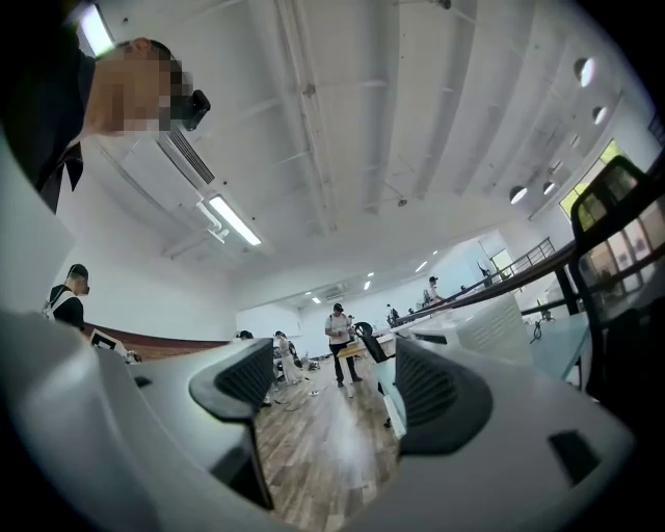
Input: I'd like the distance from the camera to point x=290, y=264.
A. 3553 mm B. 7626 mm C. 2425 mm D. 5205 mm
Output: A
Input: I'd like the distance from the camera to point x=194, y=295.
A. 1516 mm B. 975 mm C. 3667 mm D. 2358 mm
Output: D
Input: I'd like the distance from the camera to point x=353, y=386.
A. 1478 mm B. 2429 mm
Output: B
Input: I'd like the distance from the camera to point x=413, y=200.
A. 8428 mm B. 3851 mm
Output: B
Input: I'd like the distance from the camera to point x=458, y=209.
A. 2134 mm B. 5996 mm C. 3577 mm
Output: C
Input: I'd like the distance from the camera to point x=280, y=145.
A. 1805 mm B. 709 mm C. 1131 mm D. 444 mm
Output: A
